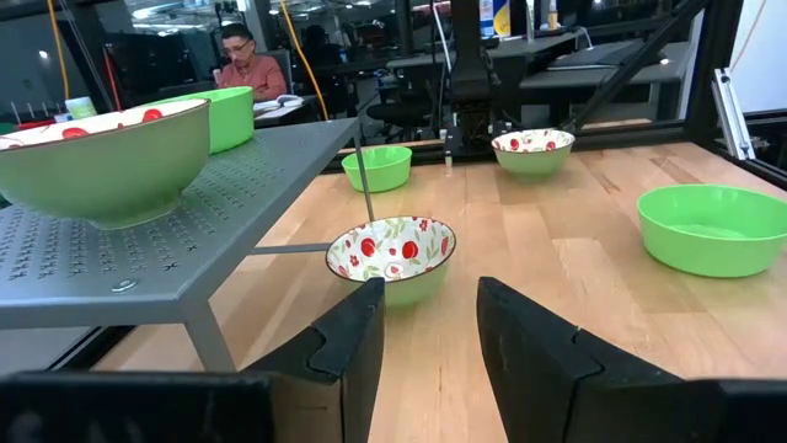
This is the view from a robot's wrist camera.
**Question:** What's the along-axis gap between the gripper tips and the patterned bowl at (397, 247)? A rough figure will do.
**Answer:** Ignoring sideways offset, the patterned bowl at (397, 247) is ahead of the fingertips along the approach axis by 30 centimeters.

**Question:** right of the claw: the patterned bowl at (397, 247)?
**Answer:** No.

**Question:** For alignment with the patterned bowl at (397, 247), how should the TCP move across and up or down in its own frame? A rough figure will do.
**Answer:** The alignment correction needed for the patterned bowl at (397, 247) in the gripper's own frame is 1 centimeter left and 11 centimeters down.

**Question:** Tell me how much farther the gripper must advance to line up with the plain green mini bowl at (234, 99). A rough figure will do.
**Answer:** Looking down the gripper's axis, the fingertips are behind the plain green mini bowl at (234, 99) by 29 centimeters.

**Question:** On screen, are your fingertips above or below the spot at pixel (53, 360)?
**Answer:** The fingertips appear above the spot at pixel (53, 360) in the photo.

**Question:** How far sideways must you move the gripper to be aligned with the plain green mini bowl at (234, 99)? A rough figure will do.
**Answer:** The lateral offset of the plain green mini bowl at (234, 99) from the gripper fingertips is 16 centimeters left.

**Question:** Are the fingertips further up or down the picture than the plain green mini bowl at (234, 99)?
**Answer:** The fingertips are further down in the picture.

